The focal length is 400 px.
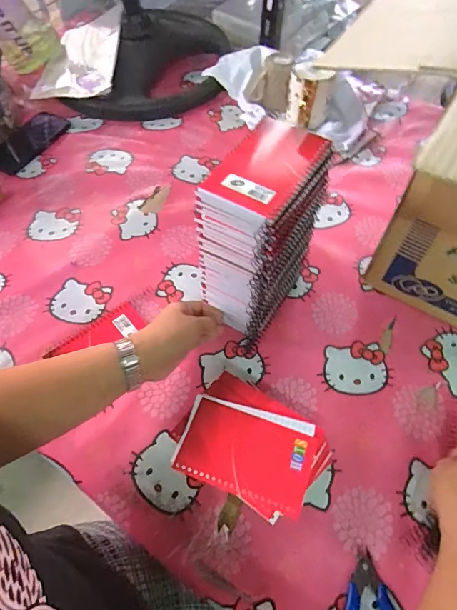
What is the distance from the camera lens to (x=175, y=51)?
861 mm

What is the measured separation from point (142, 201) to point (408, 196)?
42.0 centimetres

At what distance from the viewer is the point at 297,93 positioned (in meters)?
0.721

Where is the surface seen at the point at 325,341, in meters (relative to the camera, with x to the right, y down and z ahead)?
(0.131, 0.049, 0.538)

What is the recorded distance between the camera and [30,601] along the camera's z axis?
0.726 feet

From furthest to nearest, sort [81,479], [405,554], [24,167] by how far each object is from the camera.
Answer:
[24,167] > [81,479] > [405,554]

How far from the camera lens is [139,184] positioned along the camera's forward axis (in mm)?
699

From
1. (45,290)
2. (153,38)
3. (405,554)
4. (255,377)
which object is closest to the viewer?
(405,554)

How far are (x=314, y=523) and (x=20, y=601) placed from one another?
30.0 centimetres

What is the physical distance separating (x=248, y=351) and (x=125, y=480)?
21.1 centimetres

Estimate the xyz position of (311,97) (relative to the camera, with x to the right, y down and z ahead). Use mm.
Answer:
(147, -368, 712)

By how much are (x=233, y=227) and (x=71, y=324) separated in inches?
11.52

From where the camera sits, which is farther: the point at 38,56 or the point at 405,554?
the point at 38,56

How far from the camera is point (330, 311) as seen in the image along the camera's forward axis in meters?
0.563

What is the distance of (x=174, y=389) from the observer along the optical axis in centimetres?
50.4

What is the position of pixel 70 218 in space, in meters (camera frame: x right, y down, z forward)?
(-0.262, -0.143, 0.664)

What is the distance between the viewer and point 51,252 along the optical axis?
63.0 cm

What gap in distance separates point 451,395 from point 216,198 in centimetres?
37.3

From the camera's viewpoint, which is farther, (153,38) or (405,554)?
(153,38)

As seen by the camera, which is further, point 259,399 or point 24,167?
point 24,167

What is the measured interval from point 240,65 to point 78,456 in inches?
30.63

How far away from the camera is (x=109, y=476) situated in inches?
17.83

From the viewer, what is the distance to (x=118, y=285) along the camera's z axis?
59.3 centimetres
